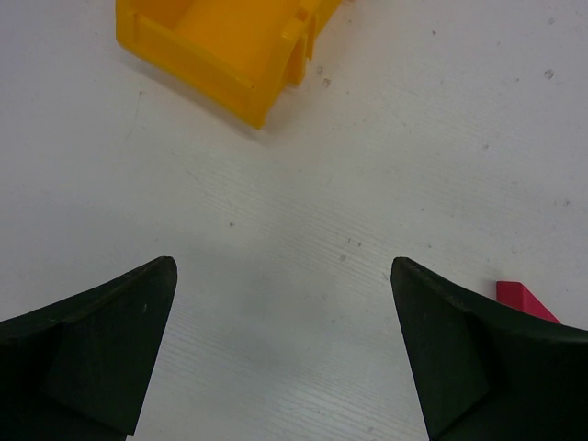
From the tips of the fingers, how far forward along the approach axis is the yellow-orange bin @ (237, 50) (meters)? Round it. approximately 0.21 metres
Is the yellow-orange bin rightward of where the gripper currently is? no
